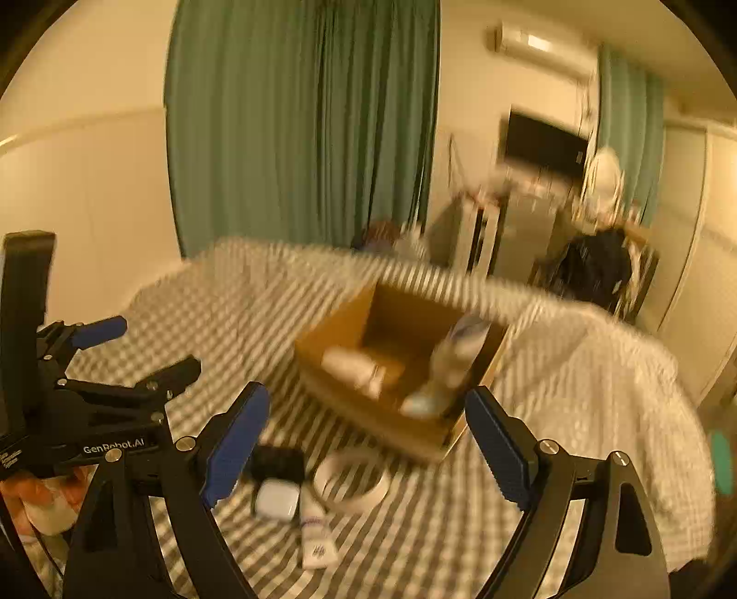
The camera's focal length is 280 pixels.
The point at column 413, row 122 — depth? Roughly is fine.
73 in from the camera.
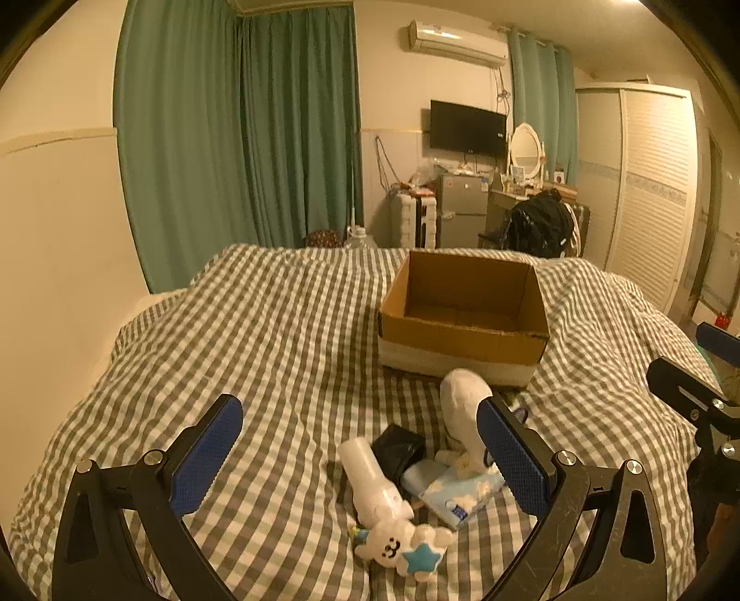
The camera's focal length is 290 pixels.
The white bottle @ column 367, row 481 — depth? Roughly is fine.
9 in from the camera.
